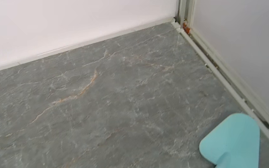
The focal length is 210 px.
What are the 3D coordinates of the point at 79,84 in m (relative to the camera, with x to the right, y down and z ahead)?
(-0.124, 0.002, 0.470)

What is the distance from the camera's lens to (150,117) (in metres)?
0.415

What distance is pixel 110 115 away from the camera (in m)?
0.418

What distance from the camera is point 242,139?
369 mm

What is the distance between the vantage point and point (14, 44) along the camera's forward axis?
0.486 metres

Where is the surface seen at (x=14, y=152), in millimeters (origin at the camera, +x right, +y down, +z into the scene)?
(-223, 121, 363)

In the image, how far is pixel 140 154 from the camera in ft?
1.209

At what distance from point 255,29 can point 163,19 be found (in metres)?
0.220

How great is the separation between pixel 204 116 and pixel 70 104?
25.0 centimetres

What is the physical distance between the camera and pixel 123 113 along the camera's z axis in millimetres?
420

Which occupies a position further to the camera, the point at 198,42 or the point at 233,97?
the point at 198,42

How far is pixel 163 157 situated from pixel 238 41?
0.874 feet

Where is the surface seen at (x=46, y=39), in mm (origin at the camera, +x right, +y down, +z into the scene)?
(-224, -108, 510)

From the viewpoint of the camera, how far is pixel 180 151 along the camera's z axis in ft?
1.228

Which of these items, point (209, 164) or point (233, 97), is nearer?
point (209, 164)

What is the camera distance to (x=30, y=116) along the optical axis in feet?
1.360

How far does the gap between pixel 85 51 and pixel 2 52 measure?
0.215 metres

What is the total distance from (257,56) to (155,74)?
0.175 metres

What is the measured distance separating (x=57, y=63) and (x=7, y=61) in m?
0.137

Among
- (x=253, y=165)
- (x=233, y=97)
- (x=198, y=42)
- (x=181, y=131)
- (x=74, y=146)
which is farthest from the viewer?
(x=198, y=42)

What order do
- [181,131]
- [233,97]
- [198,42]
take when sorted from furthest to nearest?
[198,42], [233,97], [181,131]

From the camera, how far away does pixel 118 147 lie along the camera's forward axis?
1.233 ft

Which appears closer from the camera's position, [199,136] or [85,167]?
[85,167]
